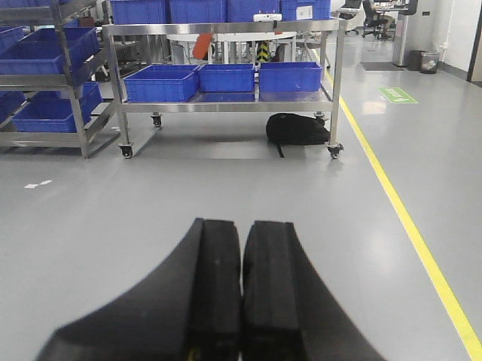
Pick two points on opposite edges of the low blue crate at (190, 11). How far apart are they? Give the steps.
Real span ≈ 31.9 cm
Opposite edges: (170, 11), (227, 11)
Span in pixels = 227 − 170 = 57 px
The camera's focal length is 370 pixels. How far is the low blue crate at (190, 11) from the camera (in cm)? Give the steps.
Depth = focal length × real span / span in pixels = 370 × 31.9 / 57 = 207.1 cm
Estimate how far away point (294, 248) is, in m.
0.096
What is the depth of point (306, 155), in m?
2.518
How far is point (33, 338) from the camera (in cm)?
128.0
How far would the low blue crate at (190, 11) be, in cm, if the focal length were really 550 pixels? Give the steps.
Depth = focal length × real span / span in pixels = 550 × 31.9 / 57 = 307.8 cm
